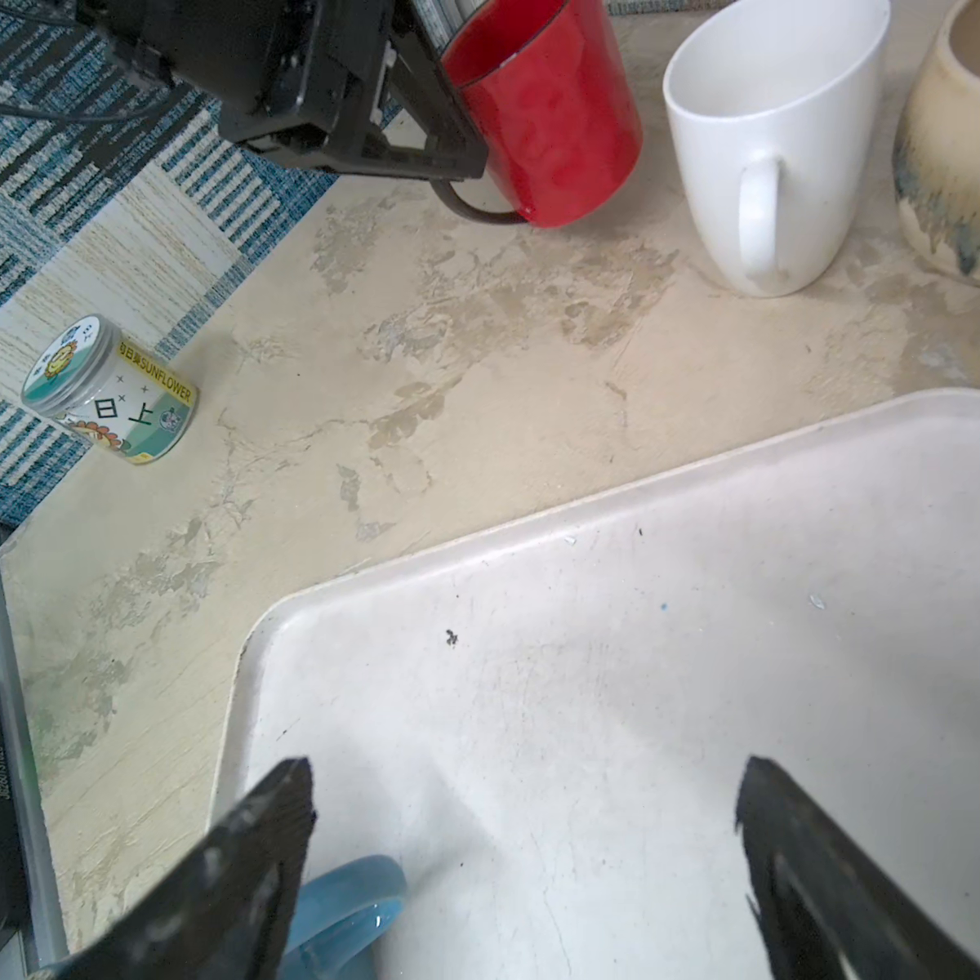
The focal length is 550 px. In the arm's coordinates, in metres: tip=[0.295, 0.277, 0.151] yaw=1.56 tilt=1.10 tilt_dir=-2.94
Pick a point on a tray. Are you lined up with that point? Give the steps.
Tray: at (880, 600)
Spot straight below the gripper: (667, 838)
Offset right in the picture ≈ 0.089 m
Offset up in the picture ≈ 0.068 m
Picture right, in the arm's axes = (cos(yaw), sin(yaw)) = (cos(1.56), sin(1.56)) = (0.011, 1.000)
Picture up, in the arm's axes = (-sin(yaw), cos(yaw)) = (-1.000, 0.011)
Move = offset right × picture right + offset up × picture up = 0.089 × (0.011, 1.000) + 0.068 × (-1.000, 0.011) = (-0.067, 0.090) m
New position = tip + move = (0.295, 0.277) + (-0.067, 0.090) = (0.228, 0.367) m
Distance to move = √((-0.067)² + 0.090²) = 0.112 m
Lined up (within 0.02 m)? 0.112 ≥ 0.02, so no
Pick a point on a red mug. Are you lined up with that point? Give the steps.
Red mug: at (532, 63)
Spot straight below the gripper: (667, 838)
Offset right in the picture ≈ 0.007 m (measured in the arm's xy plane; from this camera angle, the point appears left of the landing spot)
Offset up in the picture ≈ 0.270 m
Picture right, in the arm's axes = (cos(yaw), sin(yaw)) = (cos(1.56), sin(1.56)) = (0.011, 1.000)
Picture up, in the arm's axes = (-sin(yaw), cos(yaw)) = (-1.000, 0.011)
Move = offset right × picture right + offset up × picture up = 0.007 × (0.011, 1.000) + 0.270 × (-1.000, 0.011) = (-0.270, 0.010) m
New position = tip + move = (0.295, 0.277) + (-0.270, 0.010) = (0.025, 0.287) m
Distance to move = √((-0.270)² + 0.010²) = 0.270 m
Lined up (within 0.02 m)? 0.270 ≥ 0.02, so no
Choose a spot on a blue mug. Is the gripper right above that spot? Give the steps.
Blue mug: at (347, 903)
Spot straight below the gripper: (667, 838)
Offset right in the picture ≈ -0.097 m
Offset up in the picture ≈ -0.016 m
Picture right, in the arm's axes = (cos(yaw), sin(yaw)) = (cos(1.56), sin(1.56)) = (0.011, 1.000)
Picture up, in the arm's axes = (-sin(yaw), cos(yaw)) = (-1.000, 0.011)
Move = offset right × picture right + offset up × picture up = -0.097 × (0.011, 1.000) + (-0.016) × (-1.000, 0.011) = (0.015, -0.097) m
New position = tip + move = (0.295, 0.277) + (0.015, -0.097) = (0.310, 0.180) m
Distance to move = √(0.015² + (-0.097)²) = 0.098 m
Lined up (within 0.02 m)? 0.098 ≥ 0.02, so no
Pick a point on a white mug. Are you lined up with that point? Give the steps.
White mug: at (777, 69)
Spot straight below the gripper: (667, 838)
Offset right in the picture ≈ 0.108 m
Offset up in the picture ≈ 0.273 m
Picture right, in the arm's axes = (cos(yaw), sin(yaw)) = (cos(1.56), sin(1.56)) = (0.011, 1.000)
Picture up, in the arm's axes = (-sin(yaw), cos(yaw)) = (-1.000, 0.011)
Move = offset right × picture right + offset up × picture up = 0.108 × (0.011, 1.000) + 0.273 × (-1.000, 0.011) = (-0.272, 0.111) m
New position = tip + move = (0.295, 0.277) + (-0.272, 0.111) = (0.023, 0.388) m
Distance to move = √((-0.272)² + 0.111²) = 0.294 m
Lined up (within 0.02 m)? 0.294 ≥ 0.02, so no
